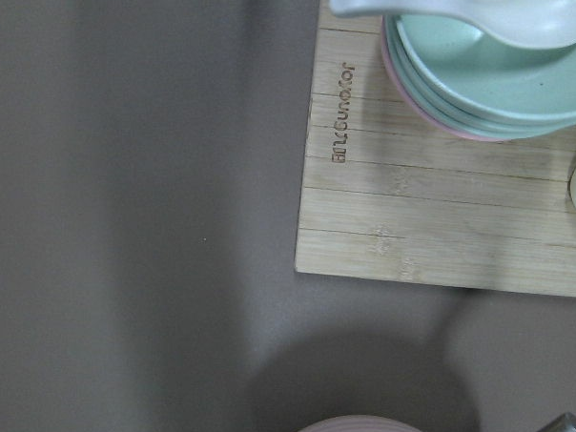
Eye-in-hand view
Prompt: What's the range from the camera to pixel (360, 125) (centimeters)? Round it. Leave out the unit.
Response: 32

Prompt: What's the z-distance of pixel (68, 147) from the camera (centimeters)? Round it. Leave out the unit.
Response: 34

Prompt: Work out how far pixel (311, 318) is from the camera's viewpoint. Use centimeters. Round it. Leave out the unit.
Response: 35

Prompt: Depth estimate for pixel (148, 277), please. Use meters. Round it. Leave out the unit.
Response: 0.35

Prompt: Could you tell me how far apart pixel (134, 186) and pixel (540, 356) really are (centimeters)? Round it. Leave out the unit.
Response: 35

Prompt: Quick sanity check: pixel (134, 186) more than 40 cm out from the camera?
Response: no

